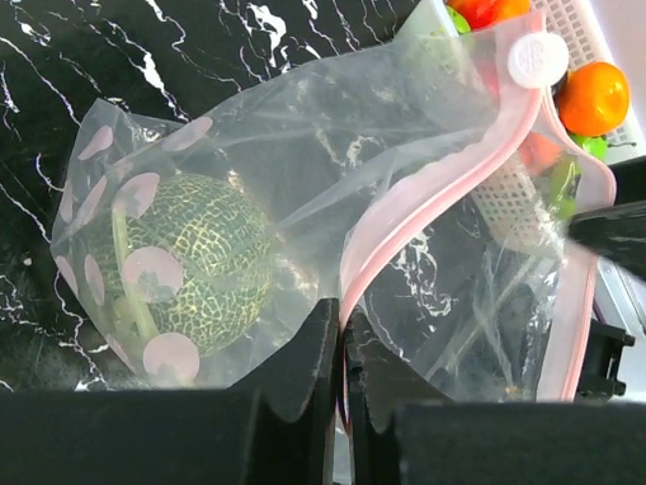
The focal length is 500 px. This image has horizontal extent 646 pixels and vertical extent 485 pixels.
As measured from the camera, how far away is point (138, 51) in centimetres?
39.4

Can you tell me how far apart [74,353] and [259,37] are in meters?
0.304

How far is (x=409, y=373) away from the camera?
0.090 meters

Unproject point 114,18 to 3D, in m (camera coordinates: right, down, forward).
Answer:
(-0.159, -0.172, 0.387)

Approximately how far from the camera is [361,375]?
0.089 meters

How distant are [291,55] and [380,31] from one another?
0.394 feet

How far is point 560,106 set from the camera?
21.43 inches

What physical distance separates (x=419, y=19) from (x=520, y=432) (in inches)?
19.14

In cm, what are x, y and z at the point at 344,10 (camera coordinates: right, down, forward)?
(2.2, -23.6, 50.5)

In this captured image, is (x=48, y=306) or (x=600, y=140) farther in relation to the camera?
(x=600, y=140)

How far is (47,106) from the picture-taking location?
357 millimetres

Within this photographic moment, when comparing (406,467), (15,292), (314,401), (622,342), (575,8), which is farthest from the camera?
(575,8)

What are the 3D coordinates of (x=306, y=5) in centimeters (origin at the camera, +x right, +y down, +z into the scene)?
(-1.6, -22.9, 48.1)

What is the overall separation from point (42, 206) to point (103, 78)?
4.19 inches

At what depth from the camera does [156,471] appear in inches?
1.23

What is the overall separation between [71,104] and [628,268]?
37.0cm

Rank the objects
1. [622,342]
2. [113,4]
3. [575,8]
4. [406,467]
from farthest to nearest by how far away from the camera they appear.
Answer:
[575,8] → [622,342] → [113,4] → [406,467]

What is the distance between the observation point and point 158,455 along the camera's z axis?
32 millimetres

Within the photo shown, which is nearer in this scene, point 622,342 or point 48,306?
point 48,306

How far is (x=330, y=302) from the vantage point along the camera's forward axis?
0.139 meters

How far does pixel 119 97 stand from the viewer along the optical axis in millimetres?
383

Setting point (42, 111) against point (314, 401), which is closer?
point (314, 401)

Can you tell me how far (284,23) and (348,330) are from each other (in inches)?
16.40
